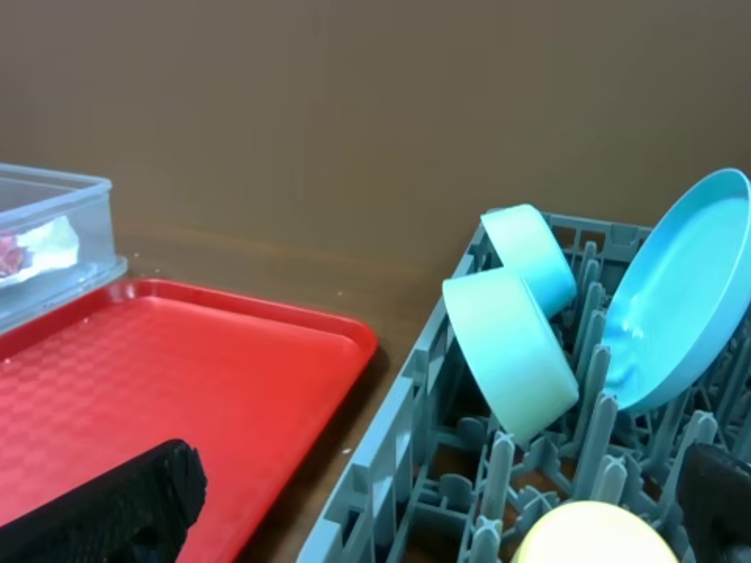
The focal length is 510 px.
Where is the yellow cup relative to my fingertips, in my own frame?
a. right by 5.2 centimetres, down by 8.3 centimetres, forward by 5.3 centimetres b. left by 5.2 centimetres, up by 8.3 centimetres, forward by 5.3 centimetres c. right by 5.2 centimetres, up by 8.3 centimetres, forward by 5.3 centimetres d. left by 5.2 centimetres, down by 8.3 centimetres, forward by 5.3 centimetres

a.

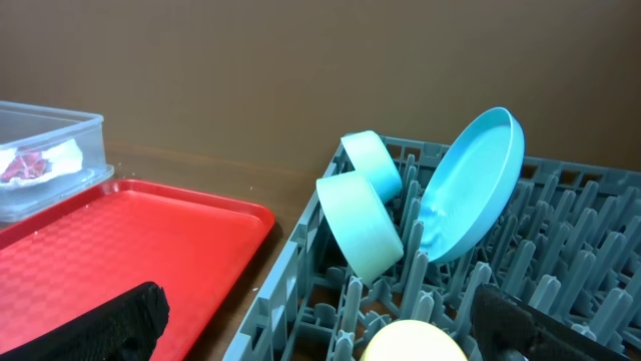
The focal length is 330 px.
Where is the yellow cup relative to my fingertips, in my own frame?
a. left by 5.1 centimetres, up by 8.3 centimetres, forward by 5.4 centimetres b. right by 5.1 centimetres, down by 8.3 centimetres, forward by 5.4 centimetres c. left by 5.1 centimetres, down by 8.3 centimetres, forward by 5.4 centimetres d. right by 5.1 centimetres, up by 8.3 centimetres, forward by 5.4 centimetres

b.

